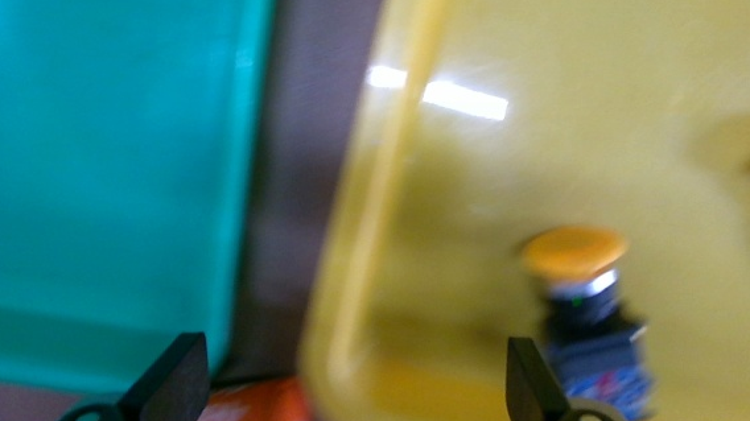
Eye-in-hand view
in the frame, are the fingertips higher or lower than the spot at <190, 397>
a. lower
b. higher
b
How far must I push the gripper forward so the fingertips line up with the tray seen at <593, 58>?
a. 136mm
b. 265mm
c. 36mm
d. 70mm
d
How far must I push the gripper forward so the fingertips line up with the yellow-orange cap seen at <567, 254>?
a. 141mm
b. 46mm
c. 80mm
b
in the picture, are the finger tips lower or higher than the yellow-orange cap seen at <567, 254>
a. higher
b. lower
b
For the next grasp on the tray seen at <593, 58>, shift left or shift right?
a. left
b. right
b
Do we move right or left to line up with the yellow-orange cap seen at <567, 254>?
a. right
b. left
a
